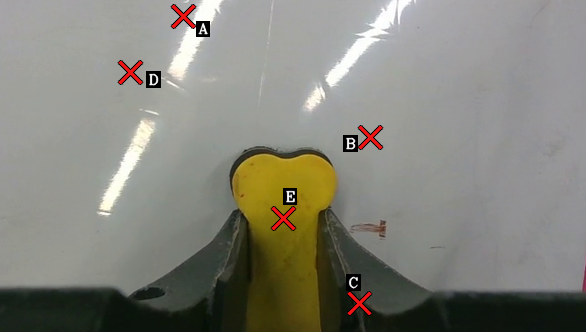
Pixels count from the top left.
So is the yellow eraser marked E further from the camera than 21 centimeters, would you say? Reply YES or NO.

NO

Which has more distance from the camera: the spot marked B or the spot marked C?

I think the spot marked B.

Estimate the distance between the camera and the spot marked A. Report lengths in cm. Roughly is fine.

It's 14 centimeters away.

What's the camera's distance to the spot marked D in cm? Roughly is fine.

About 14 centimeters from the camera.

